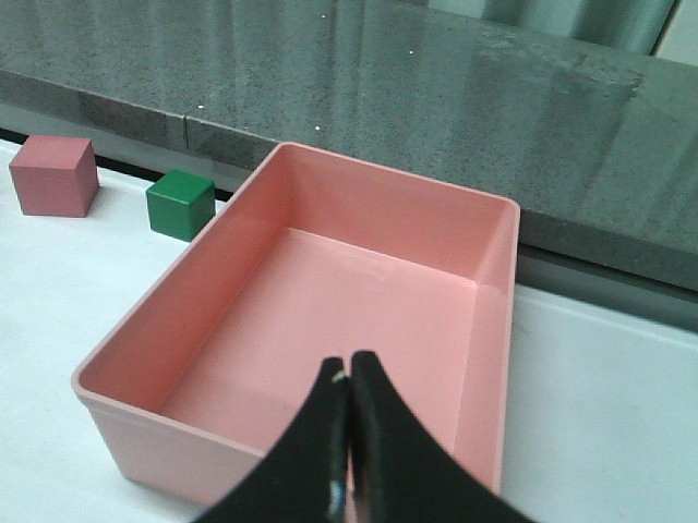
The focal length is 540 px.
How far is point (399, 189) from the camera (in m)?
0.52
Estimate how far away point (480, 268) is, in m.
0.54
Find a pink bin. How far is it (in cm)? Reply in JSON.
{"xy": [481, 360], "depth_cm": 42.0}
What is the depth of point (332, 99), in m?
0.64
